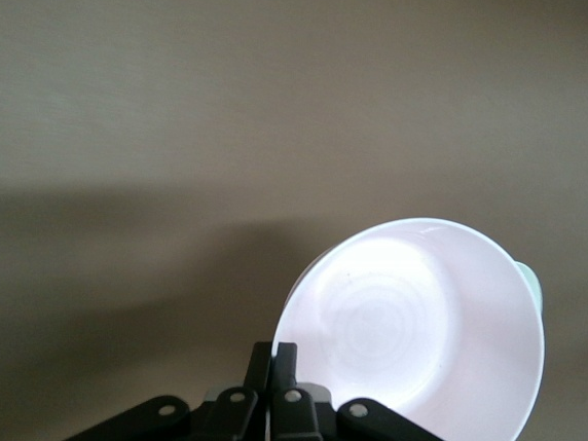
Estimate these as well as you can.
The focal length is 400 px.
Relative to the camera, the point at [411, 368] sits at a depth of 20.5 centimeters.
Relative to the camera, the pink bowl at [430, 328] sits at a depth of 20.4 centimeters.
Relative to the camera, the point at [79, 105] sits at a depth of 22.8 centimeters.
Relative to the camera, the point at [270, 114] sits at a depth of 28.2 centimeters.
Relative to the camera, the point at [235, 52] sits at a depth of 26.4 centimeters.
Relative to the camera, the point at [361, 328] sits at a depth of 20.1 centimeters.
